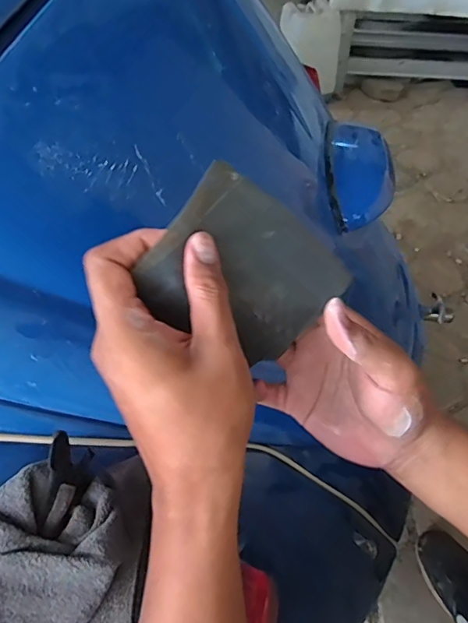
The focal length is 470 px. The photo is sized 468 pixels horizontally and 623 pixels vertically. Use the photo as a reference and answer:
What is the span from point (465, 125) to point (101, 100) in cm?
218.0

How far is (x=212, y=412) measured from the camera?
0.860 feet

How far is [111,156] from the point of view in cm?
38.5

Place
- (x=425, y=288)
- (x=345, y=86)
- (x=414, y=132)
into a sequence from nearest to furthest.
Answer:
(x=425, y=288) → (x=414, y=132) → (x=345, y=86)

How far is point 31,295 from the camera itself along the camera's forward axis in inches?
14.24

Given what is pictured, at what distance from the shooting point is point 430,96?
7.835 feet

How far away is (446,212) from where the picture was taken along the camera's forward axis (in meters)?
1.74

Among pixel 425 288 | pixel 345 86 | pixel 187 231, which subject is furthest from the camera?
pixel 345 86

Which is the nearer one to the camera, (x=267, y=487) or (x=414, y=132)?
(x=267, y=487)

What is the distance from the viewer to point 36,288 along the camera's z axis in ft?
1.19

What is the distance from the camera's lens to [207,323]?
0.28 metres

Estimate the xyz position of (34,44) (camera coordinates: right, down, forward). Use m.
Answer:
(-0.147, -0.197, 0.349)

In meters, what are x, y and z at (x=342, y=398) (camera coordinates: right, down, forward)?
(0.086, 0.069, 0.376)

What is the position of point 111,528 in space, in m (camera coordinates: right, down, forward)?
(-0.089, 0.157, 0.344)

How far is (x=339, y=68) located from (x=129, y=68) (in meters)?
2.22

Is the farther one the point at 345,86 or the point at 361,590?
the point at 345,86

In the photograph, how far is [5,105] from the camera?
1.103ft

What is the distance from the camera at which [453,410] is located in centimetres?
116.0

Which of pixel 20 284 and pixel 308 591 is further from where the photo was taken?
pixel 308 591

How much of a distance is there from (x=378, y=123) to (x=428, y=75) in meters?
0.40

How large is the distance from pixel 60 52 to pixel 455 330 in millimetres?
1267

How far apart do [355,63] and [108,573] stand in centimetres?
256.8

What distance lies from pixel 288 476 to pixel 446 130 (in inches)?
79.70
